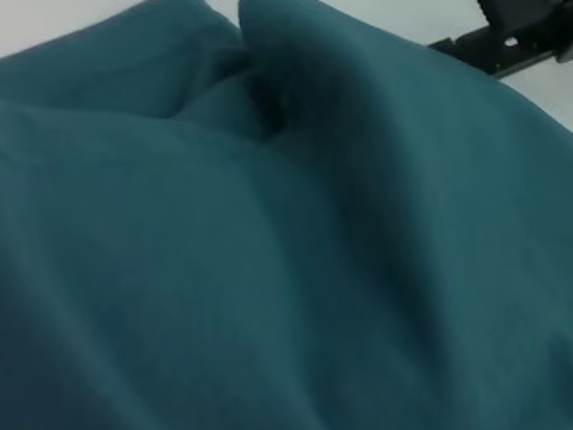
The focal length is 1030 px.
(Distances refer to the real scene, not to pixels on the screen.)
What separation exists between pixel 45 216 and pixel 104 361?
4.6 centimetres

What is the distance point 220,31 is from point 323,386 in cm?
16.2

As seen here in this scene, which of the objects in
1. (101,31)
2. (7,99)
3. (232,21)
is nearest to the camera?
(7,99)

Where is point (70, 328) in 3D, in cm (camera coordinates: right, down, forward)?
(-4.9, 2.6, 24.0)

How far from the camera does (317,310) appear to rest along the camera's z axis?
11.36 inches

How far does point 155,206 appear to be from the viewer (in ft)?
0.948

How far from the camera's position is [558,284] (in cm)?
34.0

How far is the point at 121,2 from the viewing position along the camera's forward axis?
37.6 cm

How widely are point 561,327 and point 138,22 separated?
0.176 m

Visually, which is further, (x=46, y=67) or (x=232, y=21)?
(x=232, y=21)

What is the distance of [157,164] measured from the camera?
0.303 metres

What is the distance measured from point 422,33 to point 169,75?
0.606ft

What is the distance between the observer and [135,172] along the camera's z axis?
0.296 meters

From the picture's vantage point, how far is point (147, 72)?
34.2 centimetres

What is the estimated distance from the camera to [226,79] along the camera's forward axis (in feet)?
1.177

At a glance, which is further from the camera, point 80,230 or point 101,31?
point 101,31

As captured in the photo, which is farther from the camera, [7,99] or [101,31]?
[101,31]

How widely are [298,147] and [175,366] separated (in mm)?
108

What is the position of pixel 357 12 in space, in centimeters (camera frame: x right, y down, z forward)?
(3.3, -9.4, 47.4)

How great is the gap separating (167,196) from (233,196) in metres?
0.023

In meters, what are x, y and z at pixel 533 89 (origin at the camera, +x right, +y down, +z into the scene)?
(0.122, -0.062, 0.506)

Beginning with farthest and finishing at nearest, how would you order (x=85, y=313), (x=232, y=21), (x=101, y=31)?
(x=232, y=21) → (x=101, y=31) → (x=85, y=313)

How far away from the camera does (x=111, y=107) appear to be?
317 millimetres
